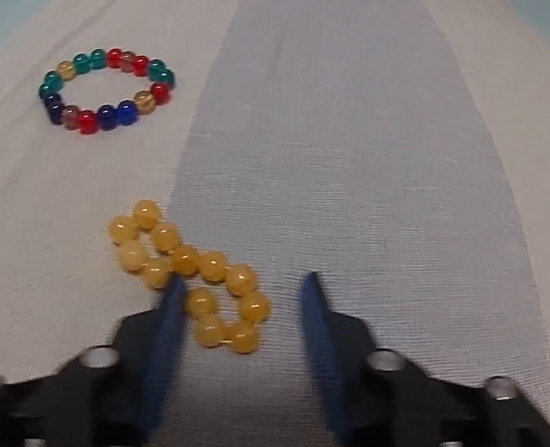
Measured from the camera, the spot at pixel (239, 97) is 6.8 in away.
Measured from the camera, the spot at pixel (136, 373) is 3.0 in away.
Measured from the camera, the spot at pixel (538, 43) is 10.7 in away.
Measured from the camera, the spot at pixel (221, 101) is 6.7 in away.
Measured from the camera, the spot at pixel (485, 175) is 6.5 in away.
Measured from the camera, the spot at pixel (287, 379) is 4.4 in away.
